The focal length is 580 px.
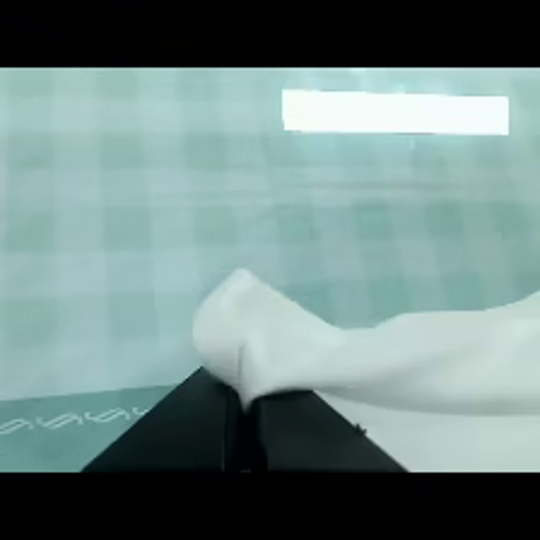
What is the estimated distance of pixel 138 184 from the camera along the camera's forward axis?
494 millimetres

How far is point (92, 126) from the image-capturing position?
50.3 cm

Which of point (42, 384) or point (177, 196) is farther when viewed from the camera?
point (177, 196)

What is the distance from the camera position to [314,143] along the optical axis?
1.814ft

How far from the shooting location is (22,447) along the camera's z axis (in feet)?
1.324

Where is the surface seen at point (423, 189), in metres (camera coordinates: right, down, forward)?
(0.167, -0.088, 0.564)

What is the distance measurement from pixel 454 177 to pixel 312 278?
0.196 metres

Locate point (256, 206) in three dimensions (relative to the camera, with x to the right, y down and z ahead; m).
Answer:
(0.005, -0.065, 0.514)

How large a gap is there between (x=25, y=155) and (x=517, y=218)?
0.466 m

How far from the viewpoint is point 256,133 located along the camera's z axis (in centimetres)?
54.1

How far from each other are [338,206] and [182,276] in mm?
163

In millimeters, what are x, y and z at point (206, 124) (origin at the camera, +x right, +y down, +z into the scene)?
(-41, -143, 531)

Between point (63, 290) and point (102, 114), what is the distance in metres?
0.166

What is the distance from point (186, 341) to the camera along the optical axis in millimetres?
460

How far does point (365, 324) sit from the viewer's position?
50.3 cm

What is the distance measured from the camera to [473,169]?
0.588 metres

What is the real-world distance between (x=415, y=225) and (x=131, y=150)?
27.0cm

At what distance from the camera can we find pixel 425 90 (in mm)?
611

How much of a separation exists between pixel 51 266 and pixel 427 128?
0.392m

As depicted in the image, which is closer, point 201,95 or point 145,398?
point 145,398

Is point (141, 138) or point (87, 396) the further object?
point (141, 138)
